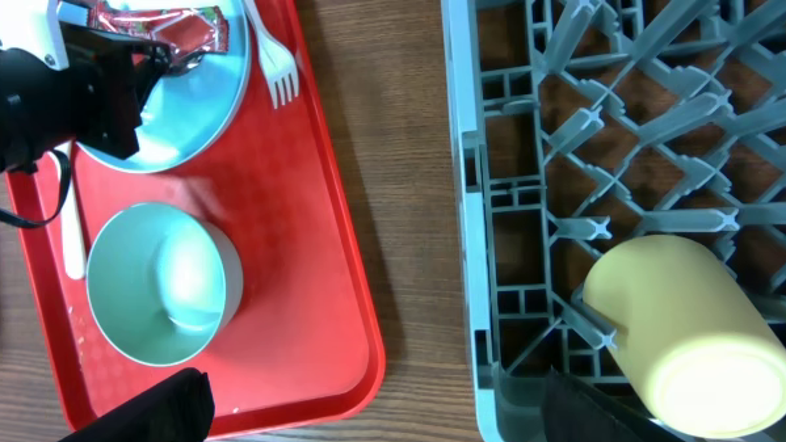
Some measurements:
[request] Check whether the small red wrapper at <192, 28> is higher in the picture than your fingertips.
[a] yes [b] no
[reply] a
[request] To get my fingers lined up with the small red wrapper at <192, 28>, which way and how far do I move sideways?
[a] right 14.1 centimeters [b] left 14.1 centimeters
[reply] b
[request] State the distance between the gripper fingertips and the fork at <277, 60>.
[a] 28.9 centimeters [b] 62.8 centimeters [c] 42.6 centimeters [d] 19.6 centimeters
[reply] a
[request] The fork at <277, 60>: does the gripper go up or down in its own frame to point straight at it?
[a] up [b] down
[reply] a
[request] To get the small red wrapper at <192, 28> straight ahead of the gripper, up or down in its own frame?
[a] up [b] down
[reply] a
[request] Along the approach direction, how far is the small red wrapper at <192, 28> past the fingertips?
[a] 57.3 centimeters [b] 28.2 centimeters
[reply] b
